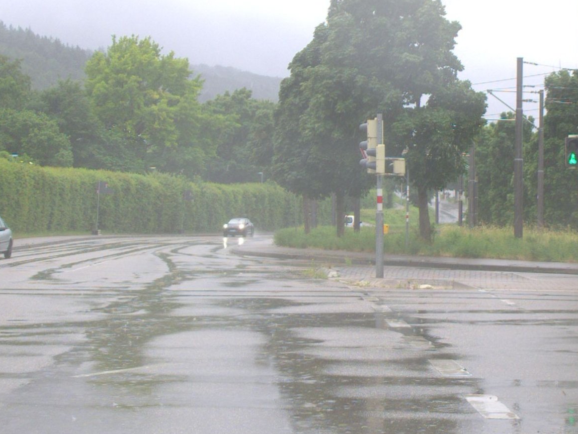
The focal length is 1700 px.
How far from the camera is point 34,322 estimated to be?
69.2 feet

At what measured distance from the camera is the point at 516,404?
13064mm

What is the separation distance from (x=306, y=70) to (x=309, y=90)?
86cm

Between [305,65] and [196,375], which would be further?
[305,65]

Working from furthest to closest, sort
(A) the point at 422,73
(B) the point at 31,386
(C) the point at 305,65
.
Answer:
(C) the point at 305,65
(A) the point at 422,73
(B) the point at 31,386

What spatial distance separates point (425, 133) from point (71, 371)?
3749cm

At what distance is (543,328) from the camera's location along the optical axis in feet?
68.1

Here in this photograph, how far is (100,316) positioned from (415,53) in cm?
3117

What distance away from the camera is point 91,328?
20.6m

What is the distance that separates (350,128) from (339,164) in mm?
10590

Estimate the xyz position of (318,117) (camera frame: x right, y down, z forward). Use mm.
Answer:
(938, -3137, 54373)

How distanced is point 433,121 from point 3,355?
36.4 m

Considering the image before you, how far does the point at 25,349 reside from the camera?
17260mm

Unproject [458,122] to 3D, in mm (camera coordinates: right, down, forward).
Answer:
(5164, -2854, 51882)

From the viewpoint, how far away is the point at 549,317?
23062 millimetres

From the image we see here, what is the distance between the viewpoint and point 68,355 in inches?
664

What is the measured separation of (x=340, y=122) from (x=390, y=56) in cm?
257

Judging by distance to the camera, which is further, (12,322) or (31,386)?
(12,322)

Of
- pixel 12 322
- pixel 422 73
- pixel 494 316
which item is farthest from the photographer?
pixel 422 73

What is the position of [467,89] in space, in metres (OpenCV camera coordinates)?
(5.58, -3.94, 53.34)

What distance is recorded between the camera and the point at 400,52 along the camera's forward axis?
174 ft

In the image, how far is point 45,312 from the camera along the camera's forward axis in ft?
76.1
